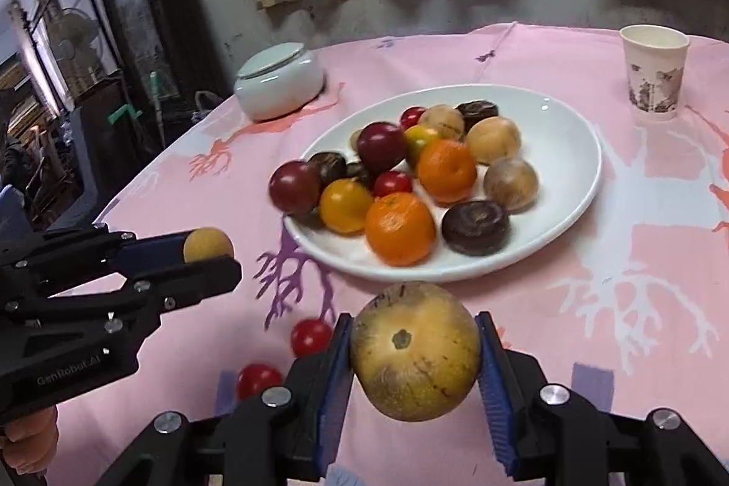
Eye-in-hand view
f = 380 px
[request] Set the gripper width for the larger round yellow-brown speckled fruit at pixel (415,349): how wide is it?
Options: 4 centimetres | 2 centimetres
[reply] 4 centimetres
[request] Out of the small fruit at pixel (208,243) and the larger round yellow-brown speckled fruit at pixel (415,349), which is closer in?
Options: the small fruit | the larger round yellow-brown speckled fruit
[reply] the larger round yellow-brown speckled fruit
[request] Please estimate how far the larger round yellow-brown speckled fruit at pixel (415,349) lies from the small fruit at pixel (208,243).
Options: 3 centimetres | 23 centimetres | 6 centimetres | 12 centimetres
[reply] 12 centimetres
